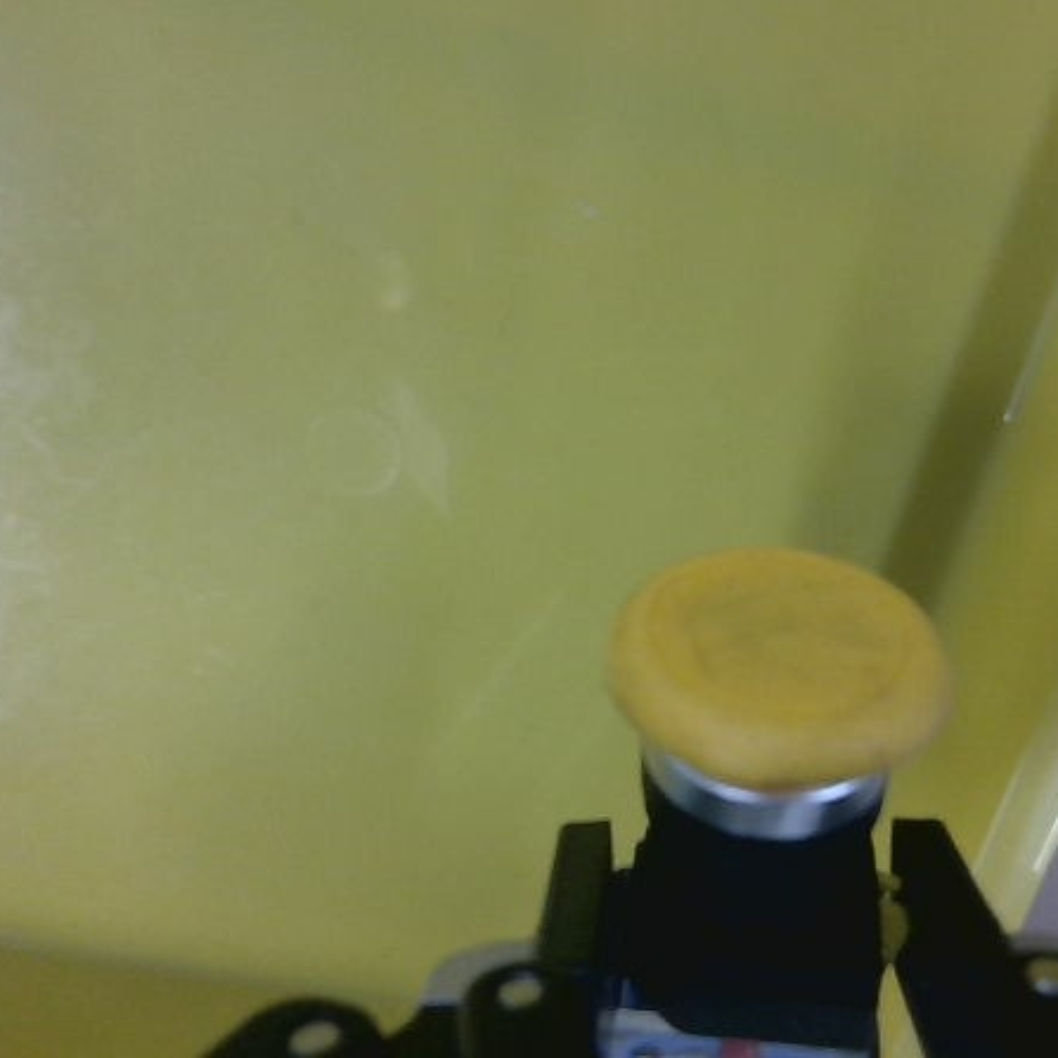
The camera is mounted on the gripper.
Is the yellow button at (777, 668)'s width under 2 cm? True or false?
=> False
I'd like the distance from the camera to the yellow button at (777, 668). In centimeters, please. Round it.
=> 13 cm
